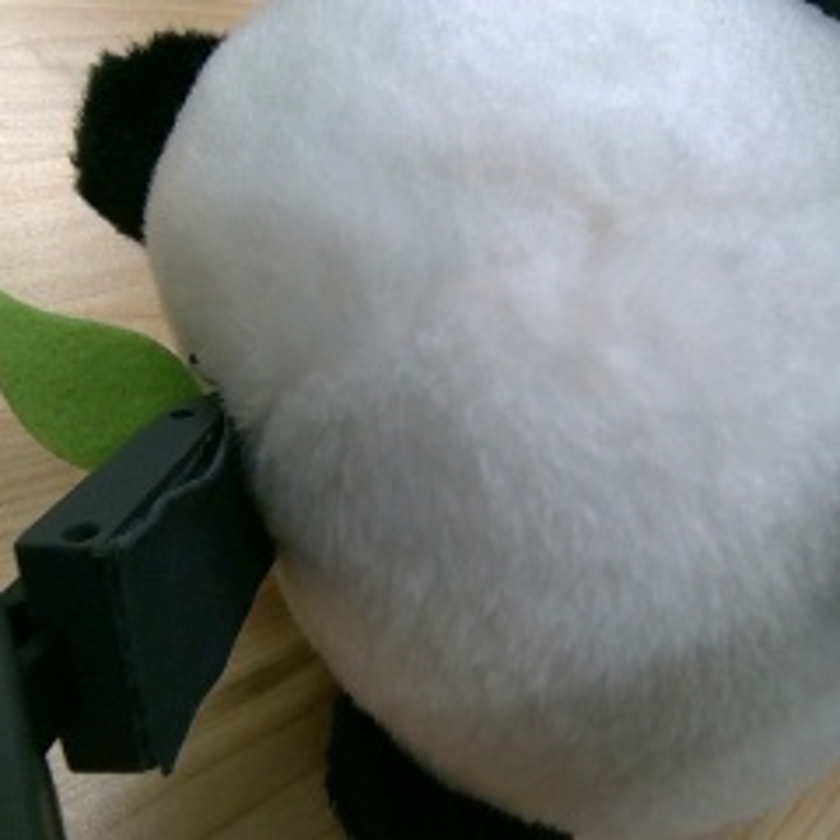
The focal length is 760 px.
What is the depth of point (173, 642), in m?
0.07
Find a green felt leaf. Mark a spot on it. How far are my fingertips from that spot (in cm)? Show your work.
Where the fingertips would meet: pixel (555, 470), depth ~ 11.4 cm
Green felt leaf: pixel (71, 376), depth ~ 10.8 cm
Ahead = object depth - fingertip depth = 10.8 - 11.4 = -0.6 cm
Right of the fingertips ~ -7.0 cm
Down from the fingertips ~ -1.4 cm
Straight-line distance = sqrt(ahead**2 + right**2 + down**2) = sqrt((-0.6)**2 + (-7.0)**2 + (-1.4)**2) = 7.2 cm
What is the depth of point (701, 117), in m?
0.08
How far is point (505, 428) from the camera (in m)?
0.08
